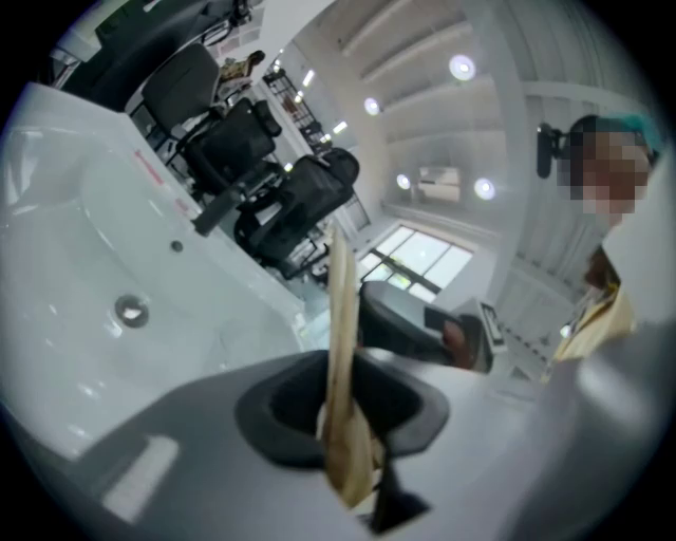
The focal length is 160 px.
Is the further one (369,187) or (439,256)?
(369,187)

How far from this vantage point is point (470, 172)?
3355 millimetres

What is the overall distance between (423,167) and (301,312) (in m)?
6.064

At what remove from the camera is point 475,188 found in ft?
10.666

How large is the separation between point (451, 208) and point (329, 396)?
19.568 ft

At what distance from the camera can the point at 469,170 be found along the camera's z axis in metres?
3.352

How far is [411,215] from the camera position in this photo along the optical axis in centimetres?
554.7

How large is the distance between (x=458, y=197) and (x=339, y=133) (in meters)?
4.412

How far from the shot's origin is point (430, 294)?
12.703 feet

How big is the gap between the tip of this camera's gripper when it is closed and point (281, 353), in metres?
0.193

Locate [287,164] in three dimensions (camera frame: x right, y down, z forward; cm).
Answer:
(-173.5, -352.3, 458.2)

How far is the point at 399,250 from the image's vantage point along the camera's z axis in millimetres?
5439

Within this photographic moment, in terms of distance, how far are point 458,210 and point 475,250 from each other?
153.2 cm

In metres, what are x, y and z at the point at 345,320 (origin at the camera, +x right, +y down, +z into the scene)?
(0.004, 0.031, 0.095)

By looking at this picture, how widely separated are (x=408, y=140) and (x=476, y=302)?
6.613 metres

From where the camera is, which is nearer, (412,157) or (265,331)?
(265,331)

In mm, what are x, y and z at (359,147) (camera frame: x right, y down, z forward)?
(688, -4322, 4763)

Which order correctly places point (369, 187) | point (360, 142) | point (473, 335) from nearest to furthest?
point (473, 335) → point (360, 142) → point (369, 187)

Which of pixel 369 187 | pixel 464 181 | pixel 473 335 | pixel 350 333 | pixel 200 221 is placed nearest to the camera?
pixel 350 333

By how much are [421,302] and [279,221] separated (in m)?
0.890

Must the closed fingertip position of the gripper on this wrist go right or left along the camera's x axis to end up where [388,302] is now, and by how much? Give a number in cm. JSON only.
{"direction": "right", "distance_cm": 3.1}

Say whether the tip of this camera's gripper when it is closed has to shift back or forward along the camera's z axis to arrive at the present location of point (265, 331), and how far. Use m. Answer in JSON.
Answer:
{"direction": "forward", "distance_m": 0.143}

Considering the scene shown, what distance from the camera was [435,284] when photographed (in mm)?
3951

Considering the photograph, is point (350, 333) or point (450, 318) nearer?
point (350, 333)

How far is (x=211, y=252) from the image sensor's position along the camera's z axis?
24.5 cm

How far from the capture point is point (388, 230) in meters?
5.911

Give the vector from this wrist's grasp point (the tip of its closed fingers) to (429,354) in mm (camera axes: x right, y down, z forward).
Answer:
(68, 18, 6)
